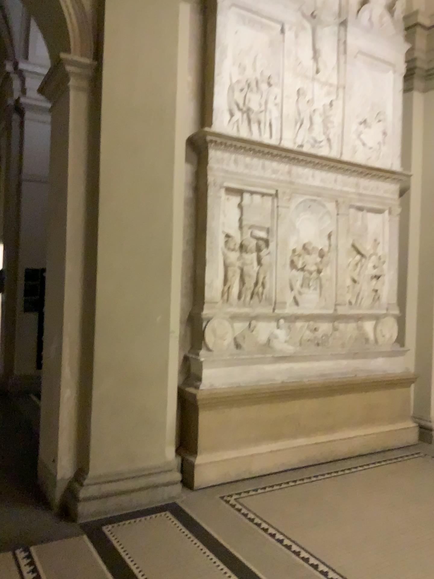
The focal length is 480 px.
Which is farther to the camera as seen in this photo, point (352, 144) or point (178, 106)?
point (352, 144)

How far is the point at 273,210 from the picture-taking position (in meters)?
4.50

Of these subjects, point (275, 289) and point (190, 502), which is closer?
point (190, 502)

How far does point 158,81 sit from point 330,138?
1.97 metres

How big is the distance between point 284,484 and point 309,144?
10.1 ft

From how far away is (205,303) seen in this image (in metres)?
4.14

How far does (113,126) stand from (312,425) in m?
3.15

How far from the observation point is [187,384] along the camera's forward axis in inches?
159

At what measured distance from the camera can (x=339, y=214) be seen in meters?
4.95

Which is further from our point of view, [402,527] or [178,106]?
[178,106]

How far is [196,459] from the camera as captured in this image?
3869 mm

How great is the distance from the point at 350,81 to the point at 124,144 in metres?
2.76

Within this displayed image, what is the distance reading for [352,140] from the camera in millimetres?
4984

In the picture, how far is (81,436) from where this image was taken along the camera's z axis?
3486 mm

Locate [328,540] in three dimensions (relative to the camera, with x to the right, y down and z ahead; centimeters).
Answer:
(71, 164, 307)

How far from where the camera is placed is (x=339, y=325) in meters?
4.88

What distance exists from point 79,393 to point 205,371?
1.03 meters

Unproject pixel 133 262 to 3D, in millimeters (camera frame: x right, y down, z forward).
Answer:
(-609, -153, 3557)

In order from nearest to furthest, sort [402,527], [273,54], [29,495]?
[402,527]
[29,495]
[273,54]

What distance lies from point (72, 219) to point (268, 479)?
8.67 ft

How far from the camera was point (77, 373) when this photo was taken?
3.54 meters

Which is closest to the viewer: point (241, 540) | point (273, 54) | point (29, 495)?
point (241, 540)

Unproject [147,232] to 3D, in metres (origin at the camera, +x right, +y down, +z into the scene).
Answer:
(-0.52, -0.38, 3.62)
